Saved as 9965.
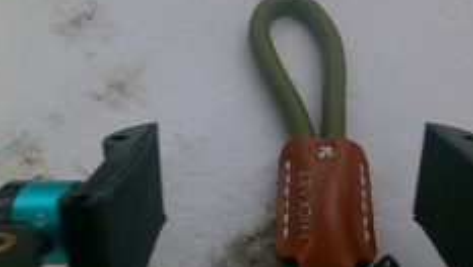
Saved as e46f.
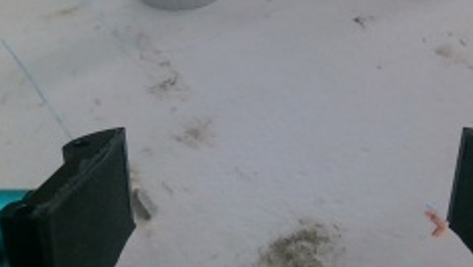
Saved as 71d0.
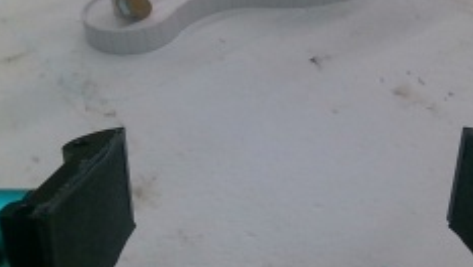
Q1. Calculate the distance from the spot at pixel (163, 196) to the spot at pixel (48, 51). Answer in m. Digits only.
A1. 0.140

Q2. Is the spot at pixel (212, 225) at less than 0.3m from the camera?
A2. Yes.

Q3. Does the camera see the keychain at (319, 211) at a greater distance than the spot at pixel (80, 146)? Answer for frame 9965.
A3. No.

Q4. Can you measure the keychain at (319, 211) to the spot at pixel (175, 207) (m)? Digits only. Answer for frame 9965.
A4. 0.041

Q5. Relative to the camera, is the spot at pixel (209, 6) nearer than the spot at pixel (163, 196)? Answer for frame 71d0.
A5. No.

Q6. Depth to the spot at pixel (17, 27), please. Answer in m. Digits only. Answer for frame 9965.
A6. 0.168

